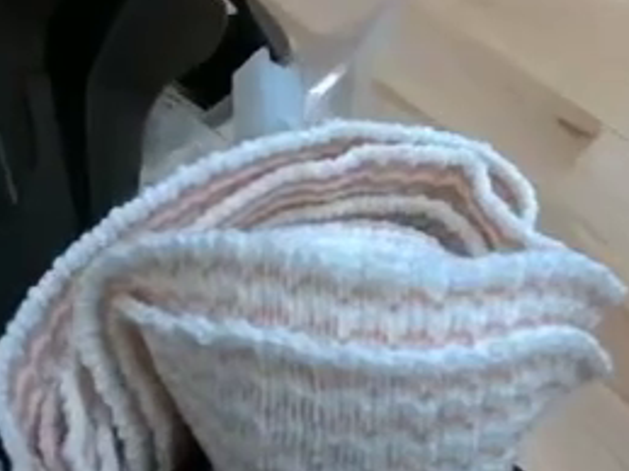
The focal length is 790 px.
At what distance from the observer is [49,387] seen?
81 millimetres

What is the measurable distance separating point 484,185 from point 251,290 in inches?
1.44

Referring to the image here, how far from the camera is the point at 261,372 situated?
0.221 ft

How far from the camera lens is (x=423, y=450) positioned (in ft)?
0.217

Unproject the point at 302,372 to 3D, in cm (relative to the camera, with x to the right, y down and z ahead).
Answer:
(-0.1, 1.2, 6.6)

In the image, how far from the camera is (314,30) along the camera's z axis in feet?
1.446

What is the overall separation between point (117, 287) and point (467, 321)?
0.034m

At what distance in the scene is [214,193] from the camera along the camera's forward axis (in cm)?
8.4

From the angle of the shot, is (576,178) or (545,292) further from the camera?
(576,178)

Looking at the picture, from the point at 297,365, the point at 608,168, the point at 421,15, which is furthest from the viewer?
the point at 421,15

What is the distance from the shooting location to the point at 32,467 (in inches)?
3.15

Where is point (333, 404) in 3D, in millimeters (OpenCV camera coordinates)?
(2, 14, 66)

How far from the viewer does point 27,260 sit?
4.39 inches

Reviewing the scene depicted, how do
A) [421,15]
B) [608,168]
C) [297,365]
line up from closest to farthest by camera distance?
[297,365]
[608,168]
[421,15]

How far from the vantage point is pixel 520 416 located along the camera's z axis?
2.77 inches

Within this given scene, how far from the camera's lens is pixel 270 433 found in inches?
2.67

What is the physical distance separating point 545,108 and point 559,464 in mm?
162

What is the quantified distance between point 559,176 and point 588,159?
0.046 feet

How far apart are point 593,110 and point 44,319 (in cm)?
33.0

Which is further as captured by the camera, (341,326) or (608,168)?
(608,168)

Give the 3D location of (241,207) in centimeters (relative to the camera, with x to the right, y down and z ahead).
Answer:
(-0.8, -0.3, 8.4)

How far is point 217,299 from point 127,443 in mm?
19
